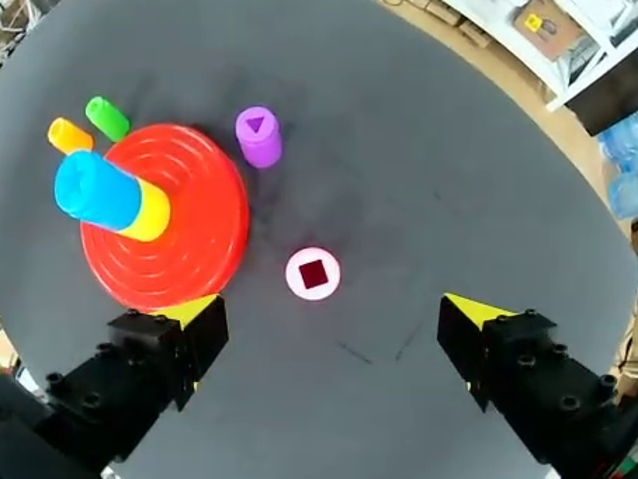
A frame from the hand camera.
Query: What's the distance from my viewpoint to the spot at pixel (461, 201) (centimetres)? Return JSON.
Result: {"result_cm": 26.4}
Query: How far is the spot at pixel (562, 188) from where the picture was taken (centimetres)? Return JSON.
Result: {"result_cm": 27.3}
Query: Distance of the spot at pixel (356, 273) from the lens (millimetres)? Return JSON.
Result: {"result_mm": 253}
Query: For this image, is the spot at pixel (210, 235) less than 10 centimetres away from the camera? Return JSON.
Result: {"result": false}
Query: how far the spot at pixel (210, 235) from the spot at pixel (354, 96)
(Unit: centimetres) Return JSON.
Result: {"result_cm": 19.1}
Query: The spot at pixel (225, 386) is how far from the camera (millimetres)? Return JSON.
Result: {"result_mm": 234}
